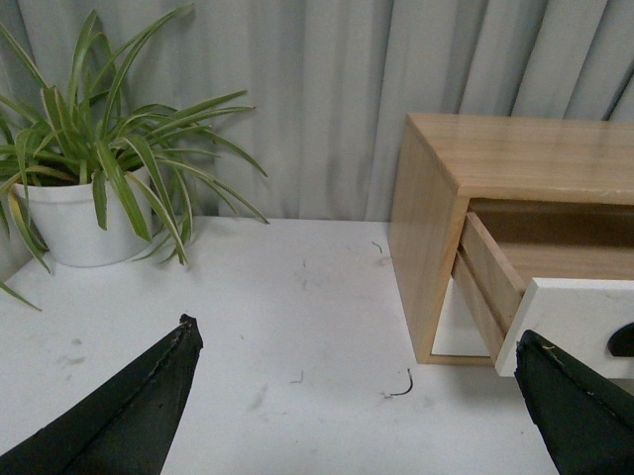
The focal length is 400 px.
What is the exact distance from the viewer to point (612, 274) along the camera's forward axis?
370 mm

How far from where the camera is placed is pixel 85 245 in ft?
1.717

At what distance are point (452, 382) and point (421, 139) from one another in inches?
10.68

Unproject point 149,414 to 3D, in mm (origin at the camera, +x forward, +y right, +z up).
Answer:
(77, -33, -33)

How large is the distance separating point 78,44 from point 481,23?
534 mm

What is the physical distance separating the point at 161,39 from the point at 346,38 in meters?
0.253

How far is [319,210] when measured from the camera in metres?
0.702

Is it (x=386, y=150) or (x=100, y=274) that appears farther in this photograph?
(x=386, y=150)

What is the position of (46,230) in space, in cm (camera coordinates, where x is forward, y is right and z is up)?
(51.1, -35.4, 1.7)

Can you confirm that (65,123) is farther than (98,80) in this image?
No

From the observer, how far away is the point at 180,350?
0.289ft

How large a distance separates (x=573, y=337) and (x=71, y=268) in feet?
1.946

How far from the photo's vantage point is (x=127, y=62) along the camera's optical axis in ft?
1.731

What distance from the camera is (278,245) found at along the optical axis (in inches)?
24.95

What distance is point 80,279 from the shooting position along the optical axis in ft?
1.758

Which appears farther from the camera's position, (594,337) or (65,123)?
(65,123)

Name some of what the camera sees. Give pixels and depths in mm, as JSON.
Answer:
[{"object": "white potted plant", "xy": [79, 212], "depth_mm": 487}]

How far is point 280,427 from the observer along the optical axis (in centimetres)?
36.2
